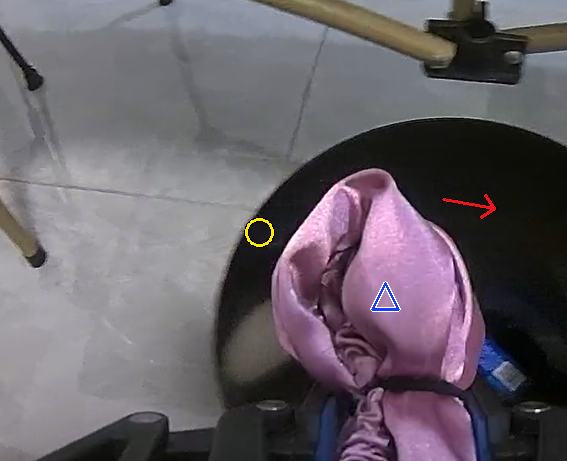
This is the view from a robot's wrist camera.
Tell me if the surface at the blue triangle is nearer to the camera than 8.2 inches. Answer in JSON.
{"answer": true}
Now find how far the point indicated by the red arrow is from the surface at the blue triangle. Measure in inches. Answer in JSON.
{"answer_in": 8.4}
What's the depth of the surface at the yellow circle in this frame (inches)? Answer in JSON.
{"answer_in": 10.7}
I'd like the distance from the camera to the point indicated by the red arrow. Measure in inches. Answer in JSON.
{"answer_in": 12.4}
